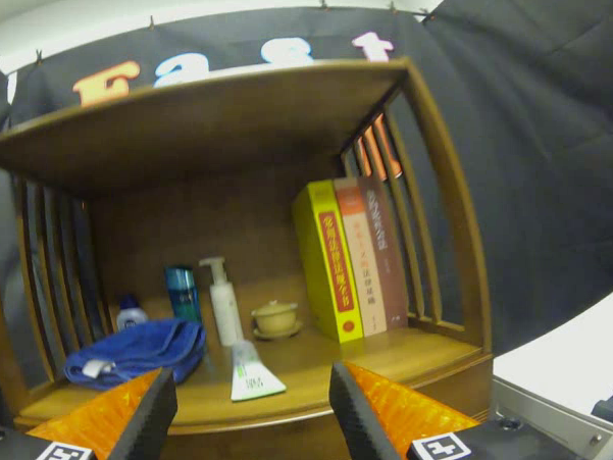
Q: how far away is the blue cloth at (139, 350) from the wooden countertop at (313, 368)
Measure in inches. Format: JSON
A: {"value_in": 9.2}
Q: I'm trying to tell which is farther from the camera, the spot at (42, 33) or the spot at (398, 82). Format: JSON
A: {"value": "spot at (42, 33)"}
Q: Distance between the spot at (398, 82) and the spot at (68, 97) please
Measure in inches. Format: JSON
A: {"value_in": 50.6}
